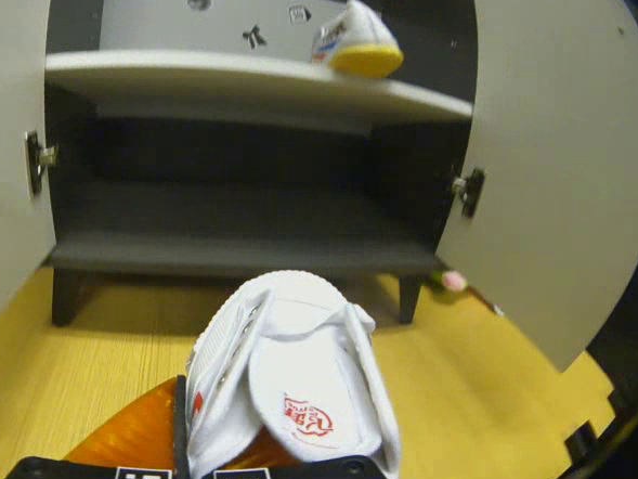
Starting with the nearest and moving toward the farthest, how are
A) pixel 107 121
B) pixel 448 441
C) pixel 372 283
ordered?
pixel 448 441, pixel 107 121, pixel 372 283

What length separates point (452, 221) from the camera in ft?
1.30

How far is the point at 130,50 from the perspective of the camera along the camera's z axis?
16.20 inches

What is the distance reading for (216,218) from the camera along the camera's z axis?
39.3 centimetres

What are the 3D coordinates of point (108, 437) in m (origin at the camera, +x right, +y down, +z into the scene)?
(-0.059, 0.073, 0.078)

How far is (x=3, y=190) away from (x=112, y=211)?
0.20m

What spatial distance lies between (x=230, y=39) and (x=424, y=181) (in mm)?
383

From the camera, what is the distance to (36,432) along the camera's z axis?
178 mm

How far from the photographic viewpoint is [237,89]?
330mm

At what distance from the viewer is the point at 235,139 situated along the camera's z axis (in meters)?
0.51

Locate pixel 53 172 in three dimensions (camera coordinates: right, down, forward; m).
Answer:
(-0.242, -0.072, 0.246)

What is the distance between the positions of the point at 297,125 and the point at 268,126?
48mm

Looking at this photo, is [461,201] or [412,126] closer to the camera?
[461,201]

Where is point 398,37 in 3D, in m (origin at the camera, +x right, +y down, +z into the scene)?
(0.163, -0.367, 0.479)

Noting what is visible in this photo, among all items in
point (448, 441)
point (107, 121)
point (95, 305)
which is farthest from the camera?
point (107, 121)

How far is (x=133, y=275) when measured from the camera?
0.43 metres

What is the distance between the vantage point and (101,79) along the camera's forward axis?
0.802 feet

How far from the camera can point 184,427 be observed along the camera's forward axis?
0.305 feet

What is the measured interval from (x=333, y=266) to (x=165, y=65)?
0.26m

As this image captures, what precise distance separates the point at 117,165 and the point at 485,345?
641 mm

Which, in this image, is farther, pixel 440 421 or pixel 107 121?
pixel 107 121

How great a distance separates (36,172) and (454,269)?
1.423ft

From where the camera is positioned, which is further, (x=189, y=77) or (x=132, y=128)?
(x=132, y=128)
